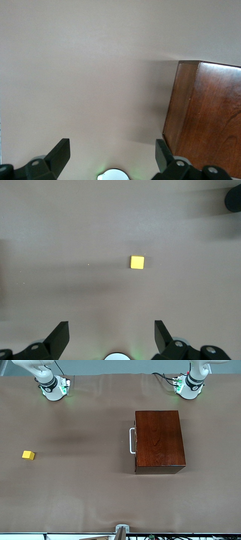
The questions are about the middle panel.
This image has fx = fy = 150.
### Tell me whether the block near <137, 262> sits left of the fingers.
No

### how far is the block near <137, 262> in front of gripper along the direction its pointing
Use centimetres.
43.1 cm

